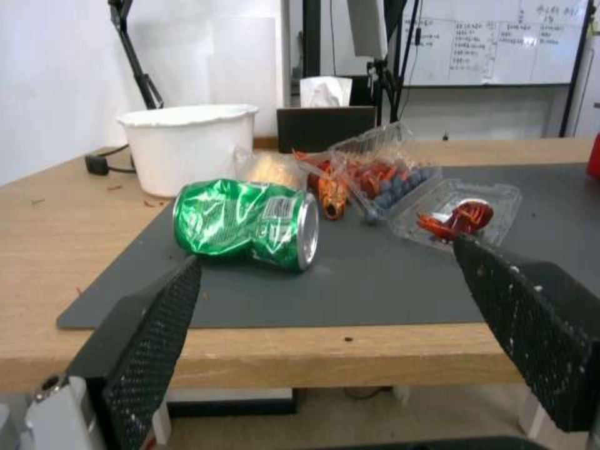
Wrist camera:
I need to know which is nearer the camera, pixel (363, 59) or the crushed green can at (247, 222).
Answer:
The crushed green can at (247, 222)
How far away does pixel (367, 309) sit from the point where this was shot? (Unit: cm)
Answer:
~24.3 centimeters
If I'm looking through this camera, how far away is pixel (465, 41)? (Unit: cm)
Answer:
~232.8 centimeters
